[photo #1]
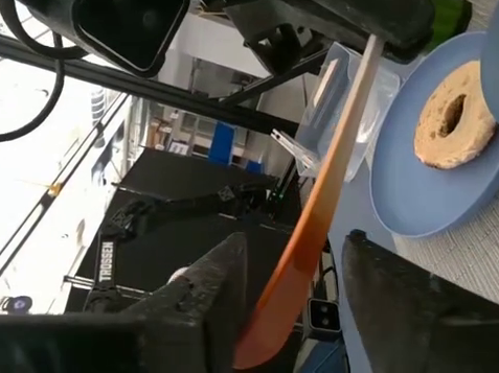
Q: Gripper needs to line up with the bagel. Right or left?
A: right
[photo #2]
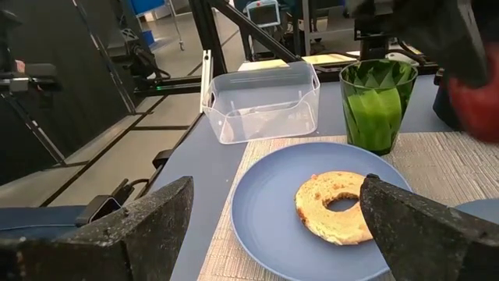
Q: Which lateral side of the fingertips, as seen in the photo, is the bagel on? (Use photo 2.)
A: right
